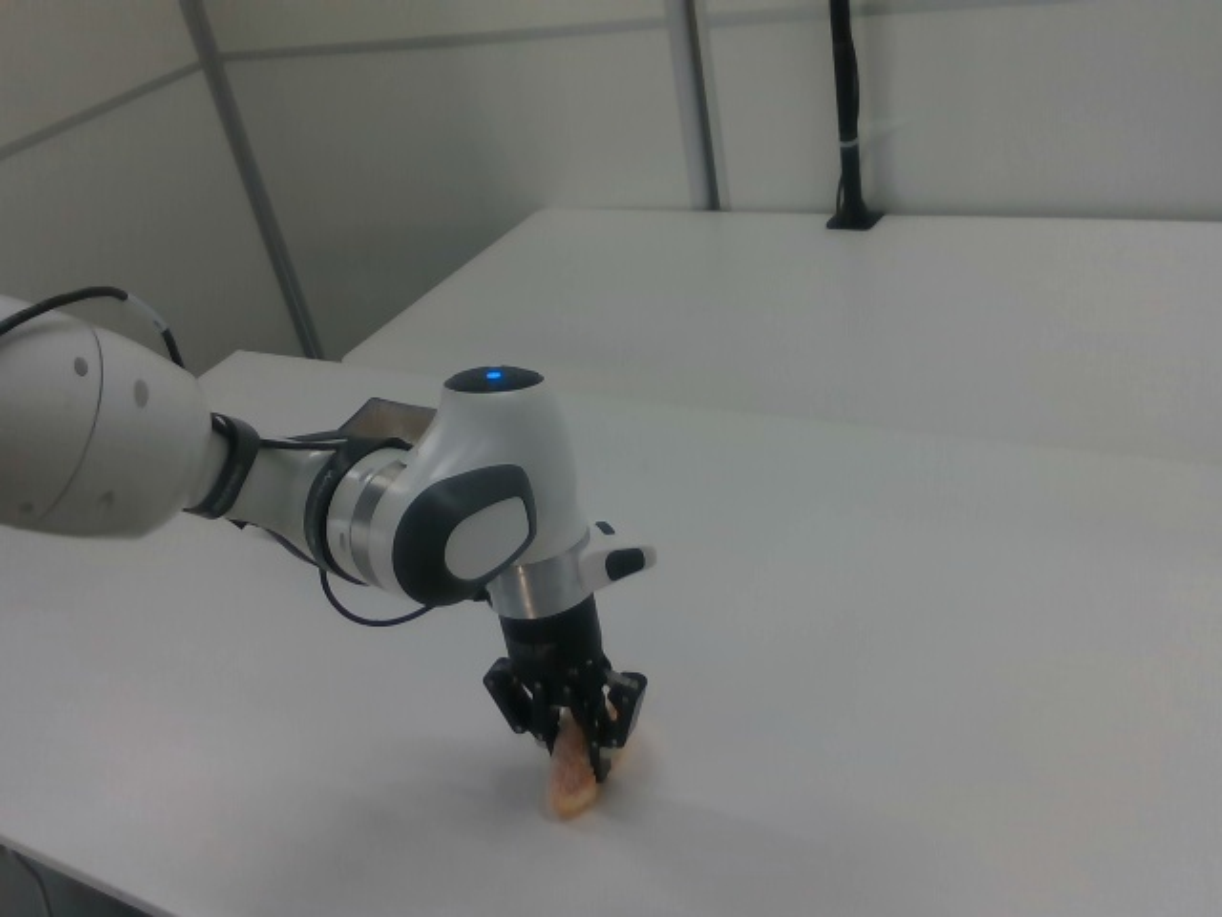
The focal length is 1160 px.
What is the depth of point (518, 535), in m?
0.772
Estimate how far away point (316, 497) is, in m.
0.781
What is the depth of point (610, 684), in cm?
89.4
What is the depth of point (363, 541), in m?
0.745
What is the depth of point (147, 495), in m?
0.577
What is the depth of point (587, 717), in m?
0.904
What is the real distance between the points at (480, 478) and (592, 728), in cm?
26.5
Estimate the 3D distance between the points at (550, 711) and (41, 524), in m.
0.465
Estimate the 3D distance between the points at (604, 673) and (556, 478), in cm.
17.9
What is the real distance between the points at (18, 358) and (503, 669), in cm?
49.2
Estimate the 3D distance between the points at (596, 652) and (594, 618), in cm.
2.6
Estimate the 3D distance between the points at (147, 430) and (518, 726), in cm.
46.6
